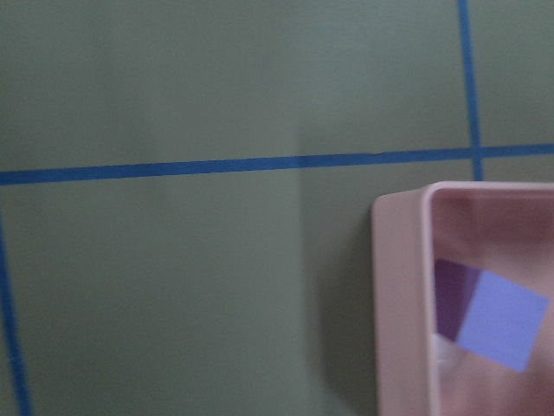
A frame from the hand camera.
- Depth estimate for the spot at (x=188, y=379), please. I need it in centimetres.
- 33.3 centimetres
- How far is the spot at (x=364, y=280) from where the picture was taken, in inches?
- 13.7 inches
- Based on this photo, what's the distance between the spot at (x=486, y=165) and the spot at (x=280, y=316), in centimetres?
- 22.5 centimetres
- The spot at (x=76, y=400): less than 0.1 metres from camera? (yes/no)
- No
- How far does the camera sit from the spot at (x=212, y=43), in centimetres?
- 32.4 centimetres
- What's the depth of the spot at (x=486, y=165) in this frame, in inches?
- 14.0 inches
